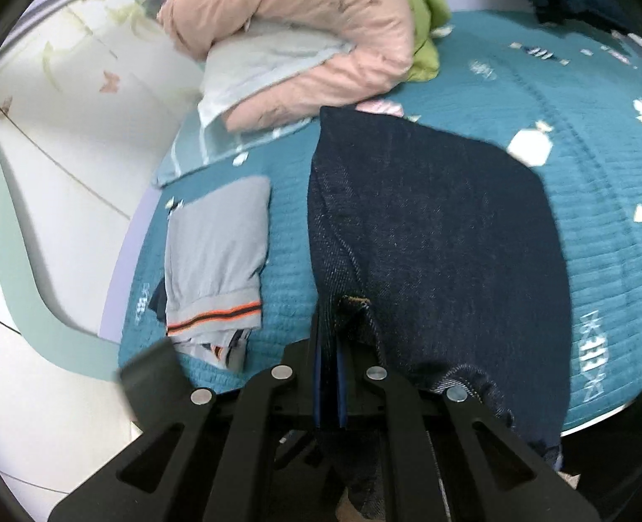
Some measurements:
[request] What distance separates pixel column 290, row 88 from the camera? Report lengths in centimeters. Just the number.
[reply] 42.6
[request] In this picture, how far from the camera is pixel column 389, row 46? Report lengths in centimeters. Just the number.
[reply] 32.5
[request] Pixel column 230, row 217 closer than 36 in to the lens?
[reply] yep
